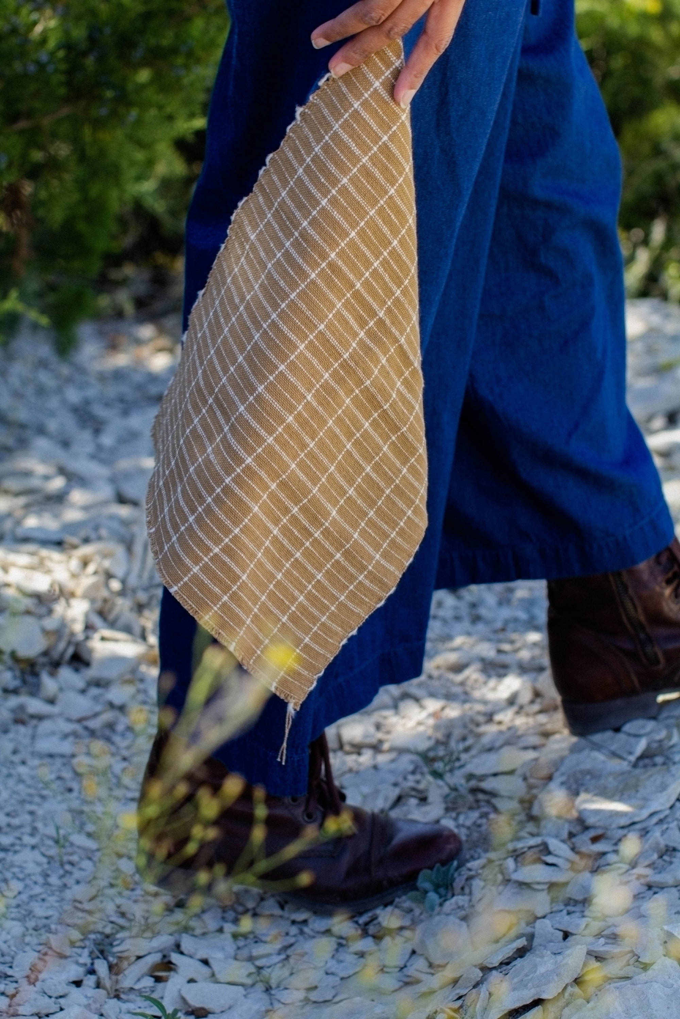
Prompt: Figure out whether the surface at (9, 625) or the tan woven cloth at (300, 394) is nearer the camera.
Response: the tan woven cloth at (300, 394)

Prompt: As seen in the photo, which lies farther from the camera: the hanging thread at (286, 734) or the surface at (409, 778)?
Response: the surface at (409, 778)

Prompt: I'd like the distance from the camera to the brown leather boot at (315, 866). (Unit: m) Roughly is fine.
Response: 1.49 m

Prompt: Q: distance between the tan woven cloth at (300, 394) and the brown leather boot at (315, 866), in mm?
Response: 461 mm

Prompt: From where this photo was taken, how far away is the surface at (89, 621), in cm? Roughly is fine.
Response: 191 cm

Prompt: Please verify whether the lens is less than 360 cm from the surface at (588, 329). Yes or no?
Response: yes

